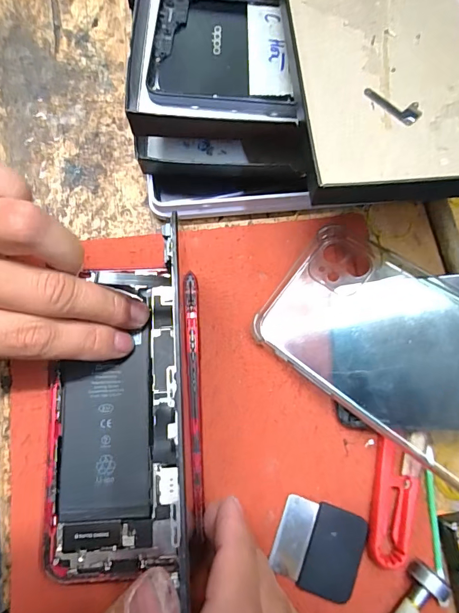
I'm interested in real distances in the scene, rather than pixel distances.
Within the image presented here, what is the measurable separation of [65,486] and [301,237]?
0.585 ft

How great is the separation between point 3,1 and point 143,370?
0.257m

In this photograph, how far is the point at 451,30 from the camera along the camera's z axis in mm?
200

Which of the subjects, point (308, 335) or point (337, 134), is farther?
point (308, 335)

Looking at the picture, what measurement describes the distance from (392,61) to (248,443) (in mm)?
202

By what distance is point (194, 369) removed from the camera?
0.209 meters

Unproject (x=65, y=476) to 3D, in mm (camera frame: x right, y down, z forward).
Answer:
(-80, 83, 197)

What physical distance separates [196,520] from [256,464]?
0.128 feet

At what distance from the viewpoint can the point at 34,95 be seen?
0.814ft

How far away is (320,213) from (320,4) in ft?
0.342

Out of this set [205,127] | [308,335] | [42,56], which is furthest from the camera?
[42,56]

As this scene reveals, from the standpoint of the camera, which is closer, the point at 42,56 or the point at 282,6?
the point at 282,6

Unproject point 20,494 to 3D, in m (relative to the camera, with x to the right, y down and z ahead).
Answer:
(-0.103, 0.092, 0.198)

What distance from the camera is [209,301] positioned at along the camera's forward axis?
8.78 inches

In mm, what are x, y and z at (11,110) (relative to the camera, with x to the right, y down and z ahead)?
(-133, -119, 246)

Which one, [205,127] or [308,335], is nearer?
[205,127]

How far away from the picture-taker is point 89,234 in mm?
233

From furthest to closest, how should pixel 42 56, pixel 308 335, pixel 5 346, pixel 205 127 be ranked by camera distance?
pixel 42 56 → pixel 308 335 → pixel 205 127 → pixel 5 346

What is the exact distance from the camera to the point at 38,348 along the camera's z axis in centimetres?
17.4

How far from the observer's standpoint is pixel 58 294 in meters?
0.170

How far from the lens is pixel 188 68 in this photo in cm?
21.0

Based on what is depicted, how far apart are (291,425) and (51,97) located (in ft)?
0.791

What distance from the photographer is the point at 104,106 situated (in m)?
0.250
